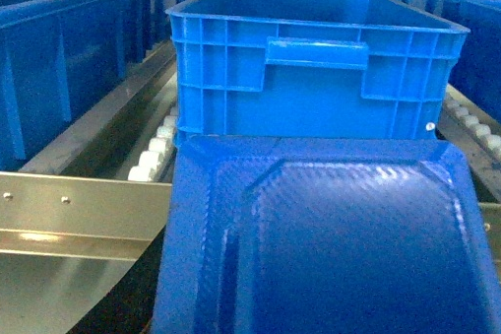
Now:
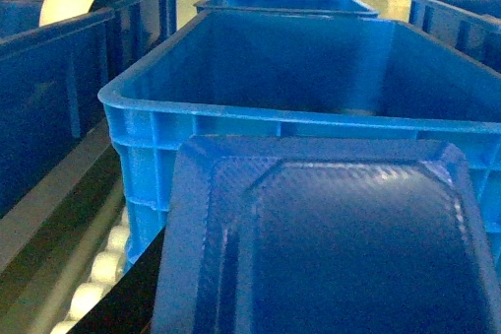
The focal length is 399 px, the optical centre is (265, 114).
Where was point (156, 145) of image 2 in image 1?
[201, 42]
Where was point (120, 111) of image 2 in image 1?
[180, 19]
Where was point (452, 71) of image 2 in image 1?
[404, 19]
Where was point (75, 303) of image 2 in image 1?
[142, 159]
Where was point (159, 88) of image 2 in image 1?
hidden
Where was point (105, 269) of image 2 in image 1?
[158, 146]
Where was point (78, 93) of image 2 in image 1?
[122, 43]
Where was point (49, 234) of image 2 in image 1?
[116, 127]
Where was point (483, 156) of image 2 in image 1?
[403, 48]
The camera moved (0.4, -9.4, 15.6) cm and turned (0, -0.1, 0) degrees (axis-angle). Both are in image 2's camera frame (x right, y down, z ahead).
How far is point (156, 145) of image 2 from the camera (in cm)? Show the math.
In image 1: (201, 42)
Lens distortion: small
Corrected for the turn = (201, 42) rotated by (0, 0.1, 0) degrees = (202, 42)
Disparity in y = 42 - 145 = -103 px
Pixels from centre = 42 - 114 = -72 px
Depth = (focal length * move down - pixels from centre * move ahead) / disparity = (399 * (-9.4) - (-72) * 15.6) / (-103) = (-3750.6 - (-1123.2)) / (-103) = -2627.4 / (-103) = 25.5 cm
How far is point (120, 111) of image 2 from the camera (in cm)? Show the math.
In image 1: (180, 19)
Lens distortion: small
Corrected for the turn = (180, 19) rotated by (0, 0.1, 0) degrees = (181, 19)
Disparity in y = 19 - 111 = -92 px
Pixels from centre = 19 - 114 = -95 px
Depth = (focal length * move down - pixels from centre * move ahead) / disparity = (399 * (-9.4) - (-95) * 15.6) / (-92) = (-3750.6 - (-1482)) / (-92) = -2268.6 / (-92) = 24.7 cm
